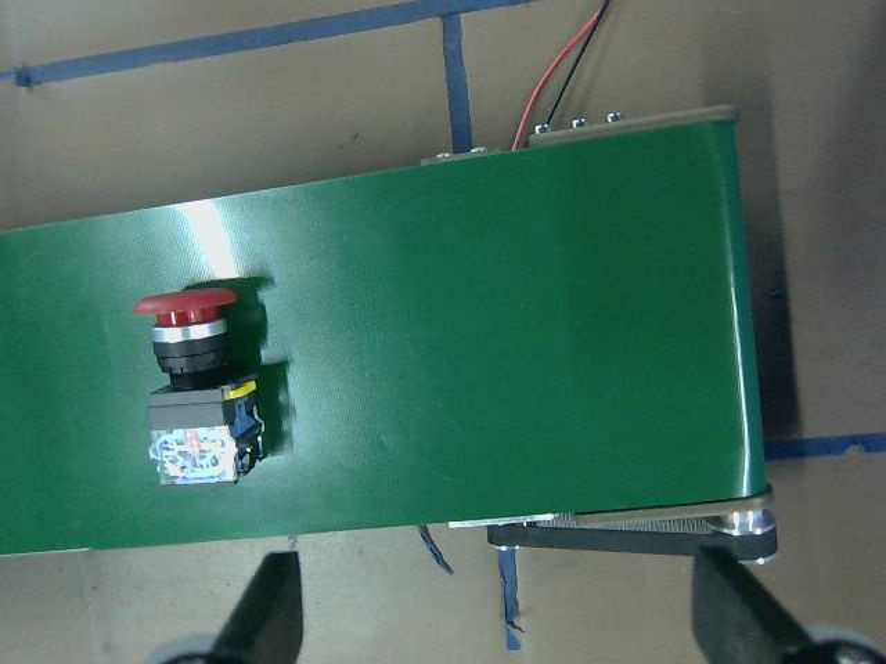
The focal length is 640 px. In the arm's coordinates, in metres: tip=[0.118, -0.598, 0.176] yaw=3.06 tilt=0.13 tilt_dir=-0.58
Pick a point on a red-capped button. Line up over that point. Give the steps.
Red-capped button: pixel (186, 307)
Spot straight below the gripper: (506, 455)
Gap right in the picture ≈ -0.130 m
Gap up in the picture ≈ 0.066 m
Picture right, in the arm's axes = (cos(yaw), sin(yaw)) = (cos(3.06), sin(3.06)) = (-0.997, 0.082)
Picture up, in the arm's axes = (-sin(yaw), cos(yaw)) = (-0.082, -0.997)
Move = gap right * picture right + gap up * picture up = -0.130 * (-0.997, 0.082) + 0.066 * (-0.082, -0.997) = (0.124, -0.076) m
New position = tip + move = (0.118, -0.598) + (0.124, -0.076) = (0.242, -0.674) m
Length of the move = sqrt(0.124^2 + (-0.076)^2) = 0.145 m
Already lined up (within 0.02 m)? 0.145 >= 0.02, so no
